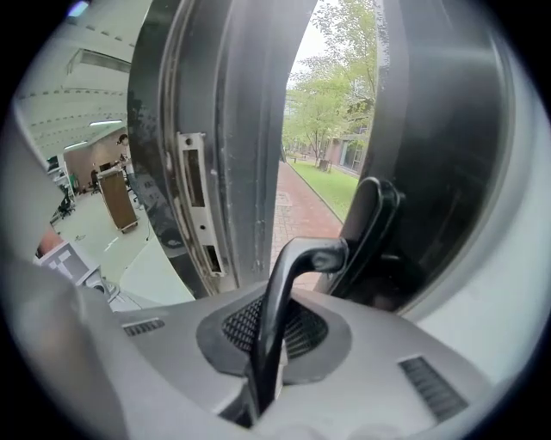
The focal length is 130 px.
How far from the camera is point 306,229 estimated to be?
2.139 metres
